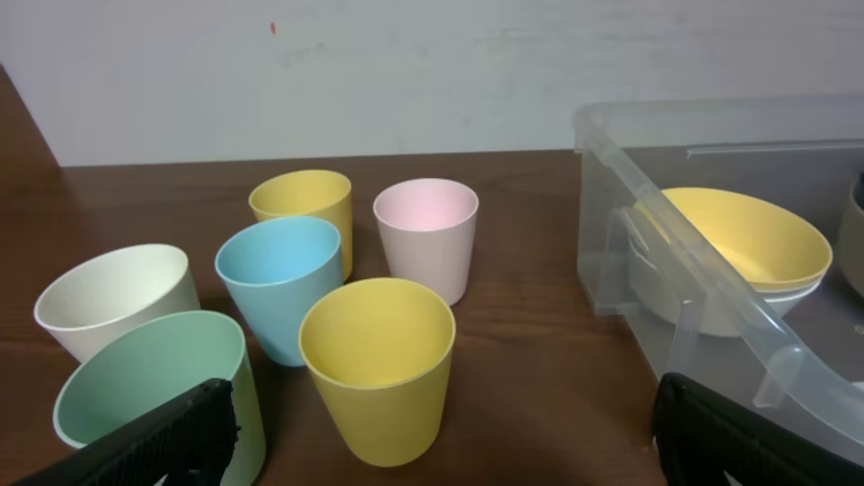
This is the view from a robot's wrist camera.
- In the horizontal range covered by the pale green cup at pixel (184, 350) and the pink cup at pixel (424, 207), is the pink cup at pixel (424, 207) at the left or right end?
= right
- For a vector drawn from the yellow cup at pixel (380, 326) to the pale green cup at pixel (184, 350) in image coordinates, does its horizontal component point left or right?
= left
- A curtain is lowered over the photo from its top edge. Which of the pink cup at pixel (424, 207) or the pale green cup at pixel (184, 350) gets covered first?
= the pink cup
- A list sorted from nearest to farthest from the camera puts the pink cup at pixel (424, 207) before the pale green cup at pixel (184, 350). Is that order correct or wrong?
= wrong
